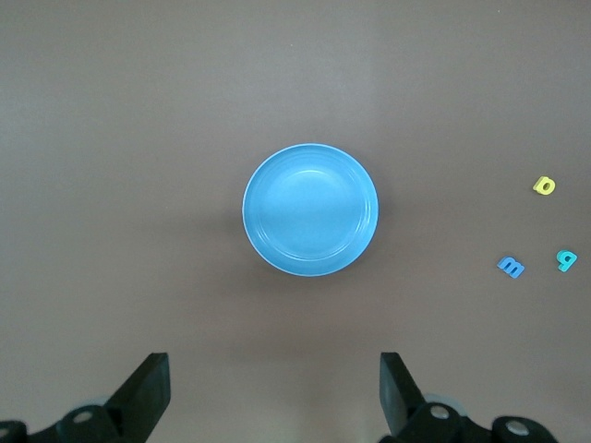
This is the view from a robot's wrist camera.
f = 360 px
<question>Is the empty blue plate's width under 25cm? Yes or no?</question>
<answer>yes</answer>
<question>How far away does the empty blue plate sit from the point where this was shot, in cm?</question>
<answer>53.7cm</answer>
